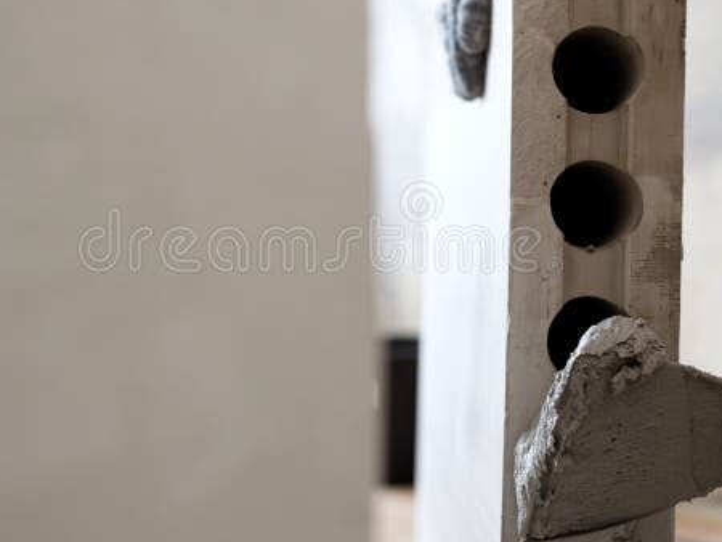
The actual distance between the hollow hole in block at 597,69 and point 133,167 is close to 23.1 cm.
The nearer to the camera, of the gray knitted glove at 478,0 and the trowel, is the trowel.
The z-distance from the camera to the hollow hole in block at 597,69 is 56.0 cm.
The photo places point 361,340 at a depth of 52.5 cm.
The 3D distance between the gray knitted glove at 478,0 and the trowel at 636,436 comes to 22.3 cm.
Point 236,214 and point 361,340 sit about 8.2 cm from each other.
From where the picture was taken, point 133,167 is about 47.6 cm away.
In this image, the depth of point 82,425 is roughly 46.7 cm.
